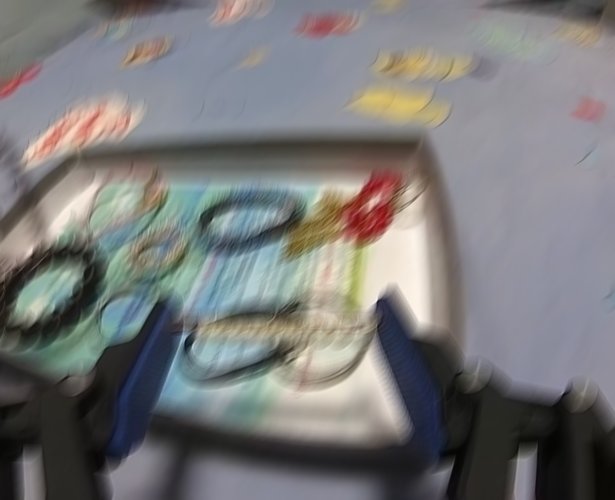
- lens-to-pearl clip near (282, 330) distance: 4.4 inches
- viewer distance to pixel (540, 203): 9.0 inches
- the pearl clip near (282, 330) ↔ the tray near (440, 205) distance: 4.7 inches
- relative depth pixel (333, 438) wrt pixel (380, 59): -13.5 inches
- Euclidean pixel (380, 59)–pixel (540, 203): 12.6 inches
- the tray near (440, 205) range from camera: 7.6 inches
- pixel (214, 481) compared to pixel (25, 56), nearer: Pixel (214, 481)
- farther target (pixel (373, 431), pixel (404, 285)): Pixel (404, 285)
